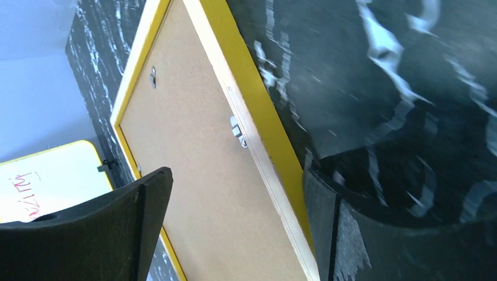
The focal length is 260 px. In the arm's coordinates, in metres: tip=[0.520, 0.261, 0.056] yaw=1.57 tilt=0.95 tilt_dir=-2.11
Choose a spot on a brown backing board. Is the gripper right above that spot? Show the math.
Brown backing board: at (227, 233)
Where the gripper would land: (254, 164)
Error right in the image ~ -0.055 m
Error up in the image ~ -0.107 m
Image right, in the arm's axes = (cos(yaw), sin(yaw)) = (cos(1.57), sin(1.57)) = (0.001, 1.000)
Image up, in the arm's axes = (-sin(yaw), cos(yaw)) = (-1.000, 0.001)
Move = error right * image right + error up * image up = -0.055 * (0.001, 1.000) + (-0.107) * (-1.000, 0.001) = (0.107, -0.055) m
New position = tip + move = (0.520, 0.261) + (0.107, -0.055) = (0.627, 0.206) m
Distance to move = sqrt(0.107**2 + (-0.055)**2) = 0.120 m
Lined up (within 0.02 m)? 0.120 >= 0.02, so no
